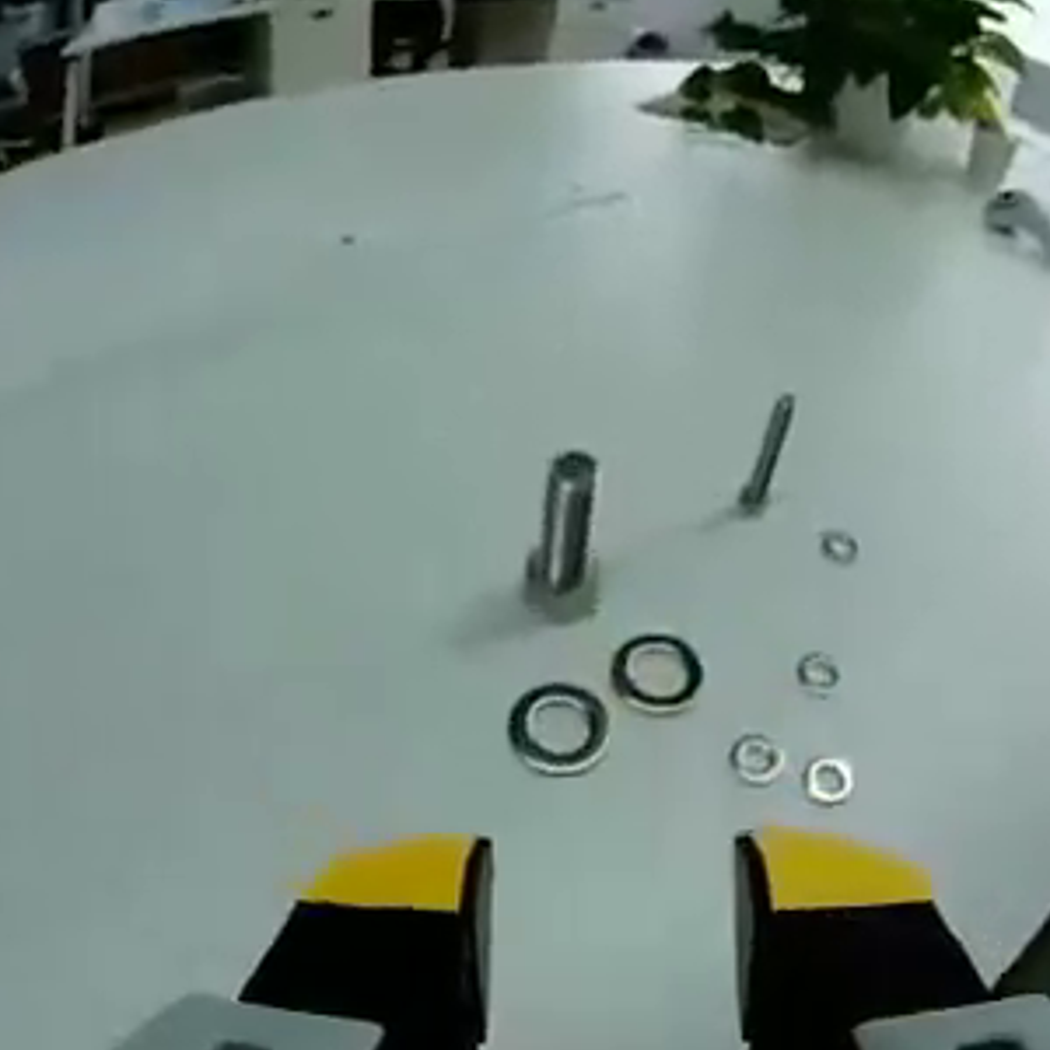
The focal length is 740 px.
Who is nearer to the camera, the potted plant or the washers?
washers
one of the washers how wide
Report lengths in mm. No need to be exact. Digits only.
35
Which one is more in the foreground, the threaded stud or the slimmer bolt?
threaded stud
